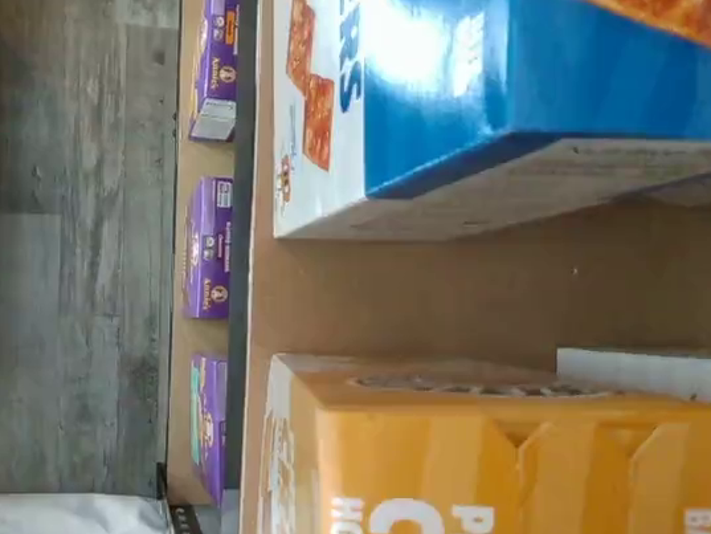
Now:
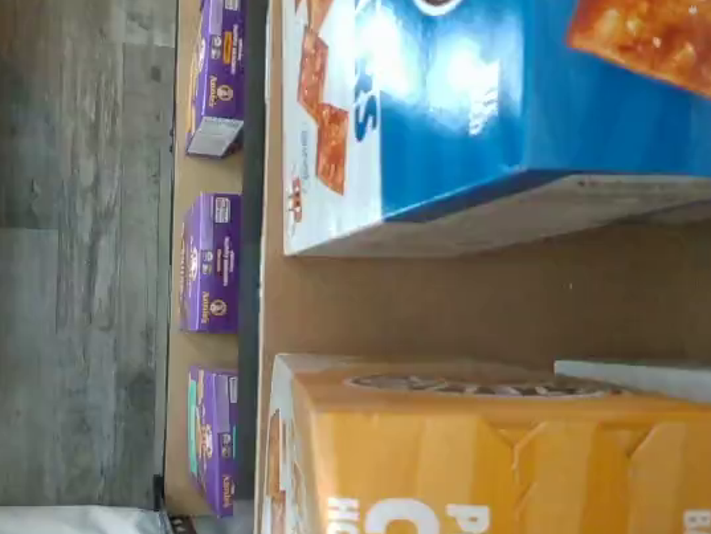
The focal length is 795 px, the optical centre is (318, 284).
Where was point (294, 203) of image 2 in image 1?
[283, 182]
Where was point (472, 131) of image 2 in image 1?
[456, 93]
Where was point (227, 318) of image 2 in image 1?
[228, 305]
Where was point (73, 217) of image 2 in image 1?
[75, 203]
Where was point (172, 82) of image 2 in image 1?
[176, 65]
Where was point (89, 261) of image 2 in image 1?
[91, 247]
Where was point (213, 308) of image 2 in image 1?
[214, 294]
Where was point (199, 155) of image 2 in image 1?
[202, 139]
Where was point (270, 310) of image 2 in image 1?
[259, 295]
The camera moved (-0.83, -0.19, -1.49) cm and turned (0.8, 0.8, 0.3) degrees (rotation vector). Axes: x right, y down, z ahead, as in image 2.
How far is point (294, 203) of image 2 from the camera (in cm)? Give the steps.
Same point in image 1: (283, 182)
Lens distortion: small
Corrected for the turn = (283, 182) rotated by (-0.8, -0.8, -0.3) degrees = (271, 193)
Disparity in x = 271 - 294 = -23 px
Pixels from centre = 271 - 318 = -47 px
Depth = (focal length * move right - pixels from centre * move ahead) / disparity = (795 * (-0.83) - (-47) * (-1.49)) / (-23) = (-659.85 - 70.03) / (-23) = -729.88 / (-23) = 31.7 cm
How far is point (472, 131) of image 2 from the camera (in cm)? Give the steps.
Same point in image 1: (456, 93)
Lens distortion: small
Corrected for the turn = (456, 93) rotated by (-0.8, -0.8, -0.3) degrees = (443, 104)
Disparity in x = 443 - 472 = -29 px
Pixels from centre = 443 - 318 = 125 px
Depth = (focal length * move right - pixels from centre * move ahead) / disparity = (795 * (-0.83) - 125 * (-1.49)) / (-29) = (-659.85 - (-186.25)) / (-29) = -473.6 / (-29) = 16.3 cm
